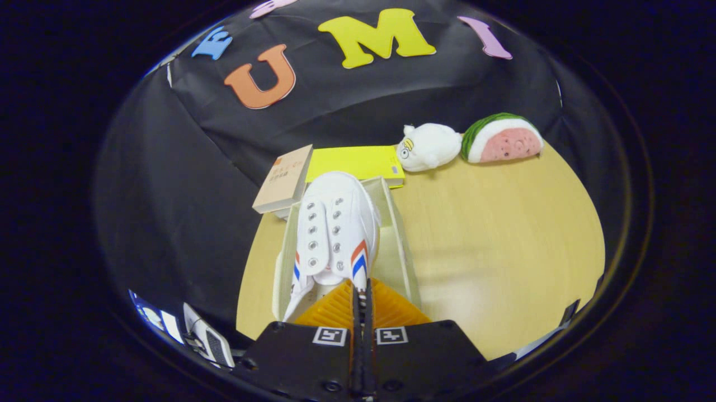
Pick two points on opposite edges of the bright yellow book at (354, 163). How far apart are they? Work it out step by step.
True span ≈ 26.6 cm
Edges: (310, 161), (401, 167)
Span in pixels = √((401 − 310)² + (167 − 161)²) = 91 px
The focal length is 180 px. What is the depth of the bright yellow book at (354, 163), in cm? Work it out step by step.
Distance = focal length × true span ÷ span in pixels = 180 × 26.6 ÷ 91 = 52.6 cm
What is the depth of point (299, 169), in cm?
50.9
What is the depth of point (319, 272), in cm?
12.7
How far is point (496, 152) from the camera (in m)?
0.38
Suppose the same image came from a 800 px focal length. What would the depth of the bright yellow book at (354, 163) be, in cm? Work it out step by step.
Distance = focal length × true span ÷ span in pixels = 800 × 26.6 ÷ 91 = 233.8 cm
